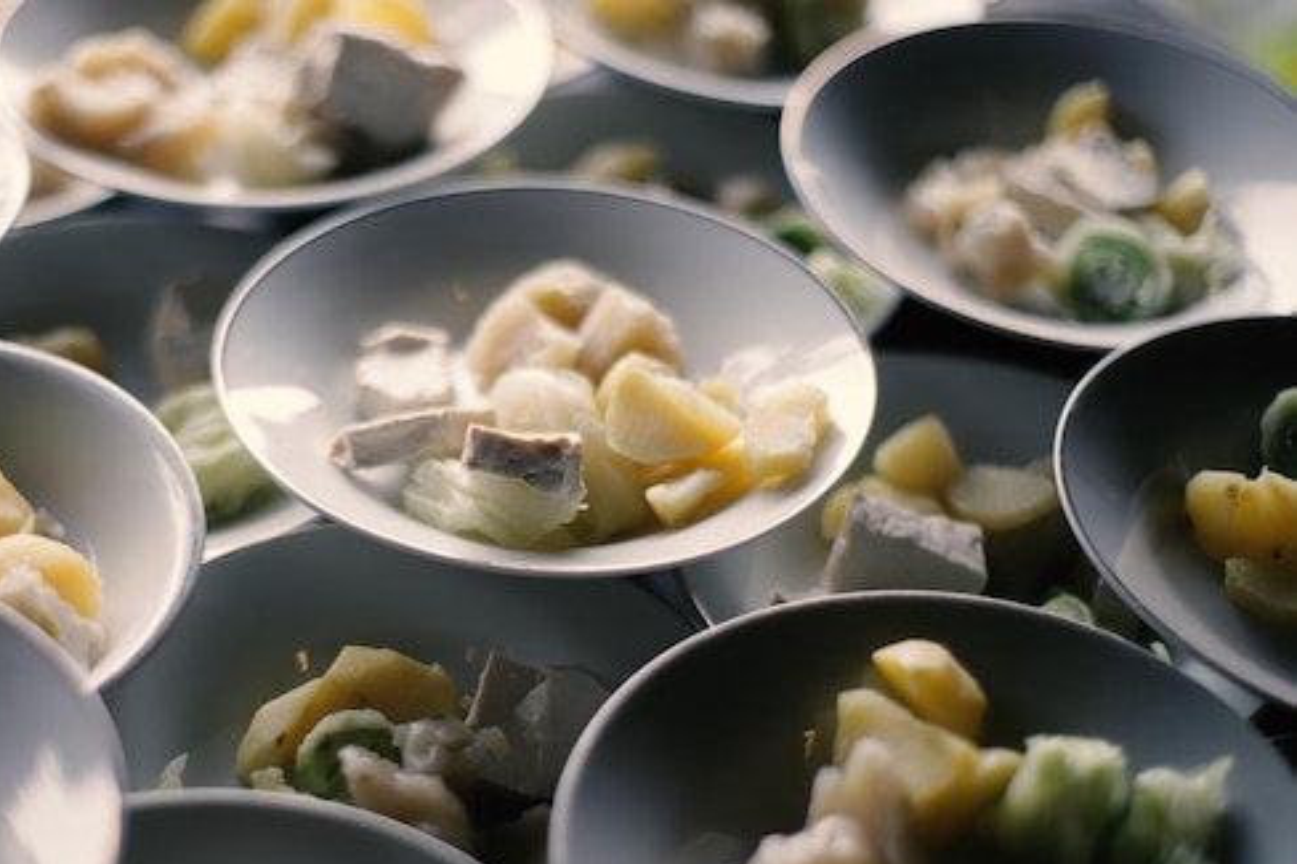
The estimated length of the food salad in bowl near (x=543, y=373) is 197 mm.
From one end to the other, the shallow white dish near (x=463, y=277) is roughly 201 mm.
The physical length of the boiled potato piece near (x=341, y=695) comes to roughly 58 mm.
